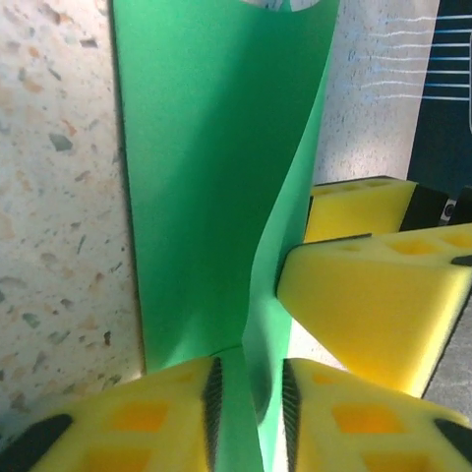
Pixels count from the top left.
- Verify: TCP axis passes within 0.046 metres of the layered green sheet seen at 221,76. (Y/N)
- N.
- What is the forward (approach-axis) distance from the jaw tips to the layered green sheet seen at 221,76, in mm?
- 32 millimetres or so.
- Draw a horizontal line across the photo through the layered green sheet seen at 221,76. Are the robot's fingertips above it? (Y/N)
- N.
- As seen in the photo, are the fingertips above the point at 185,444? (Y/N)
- Y.
